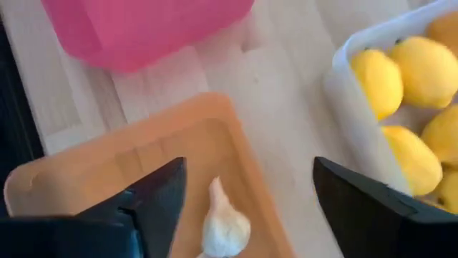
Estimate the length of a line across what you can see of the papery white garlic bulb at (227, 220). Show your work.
Real size ≈ 3.9 cm
Edges: (205, 216), (250, 224)
Size in the image = √((250 - 205)² + (224 - 216)²) = 46 px
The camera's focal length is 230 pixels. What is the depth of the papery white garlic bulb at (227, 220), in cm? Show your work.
Depth = focal length · real size / size in the image = 230 · 3.9 / 46 = 19.5 cm
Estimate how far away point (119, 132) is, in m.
0.245
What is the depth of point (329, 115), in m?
0.241
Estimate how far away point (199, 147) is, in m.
0.241
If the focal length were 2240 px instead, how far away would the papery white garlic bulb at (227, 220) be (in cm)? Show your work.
Depth = focal length · real size / size in the image = 2240 · 3.9 / 46 = 189.9 cm
